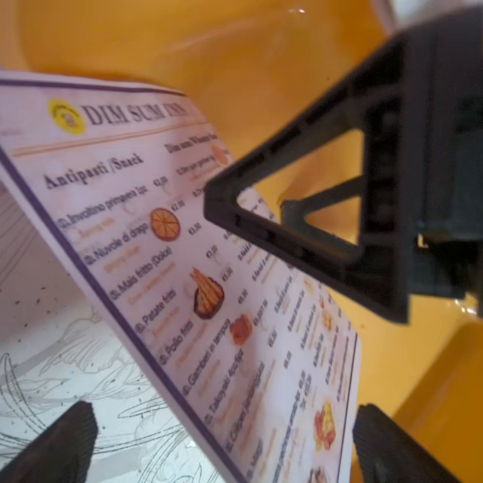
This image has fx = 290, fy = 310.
from the camera's view, the yellow tray at <455, 374> is, relative to the pale Special Menu, on the right.
toward the yellow tray at <455, 374>, the camera-relative depth direction for the pale Special Menu: farther
